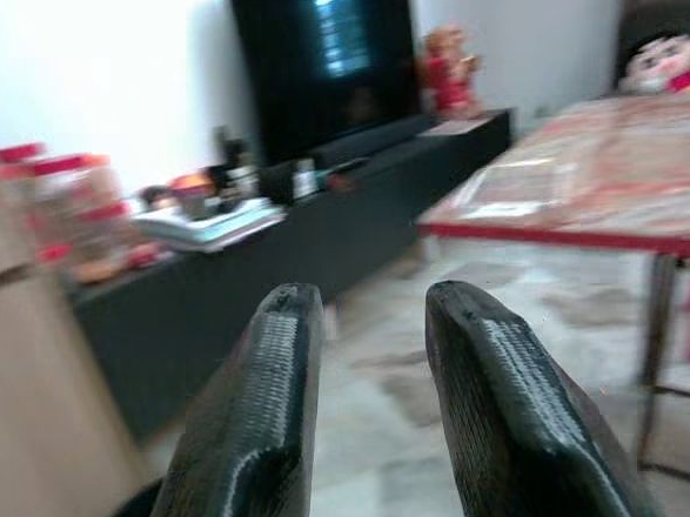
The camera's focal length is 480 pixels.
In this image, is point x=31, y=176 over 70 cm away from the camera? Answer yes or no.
Yes
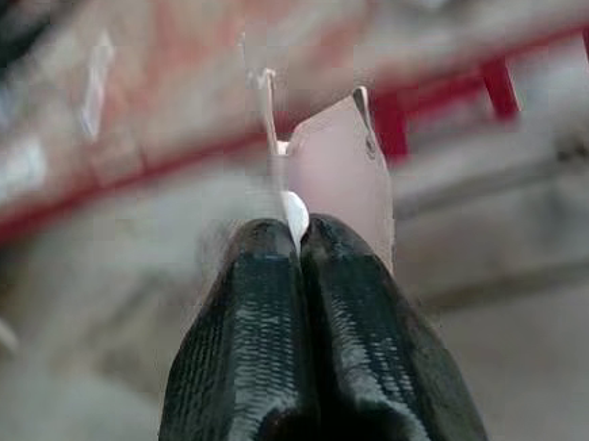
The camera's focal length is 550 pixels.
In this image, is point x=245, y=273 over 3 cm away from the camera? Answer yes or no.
Yes
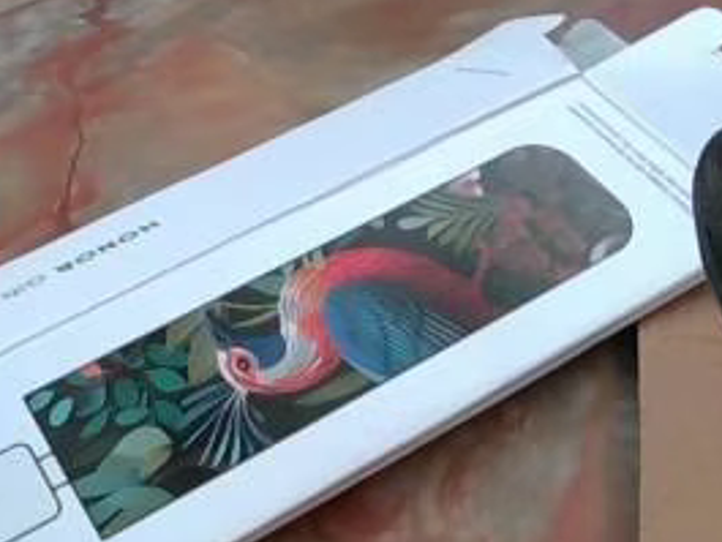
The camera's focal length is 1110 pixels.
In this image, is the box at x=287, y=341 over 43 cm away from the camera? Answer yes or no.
No
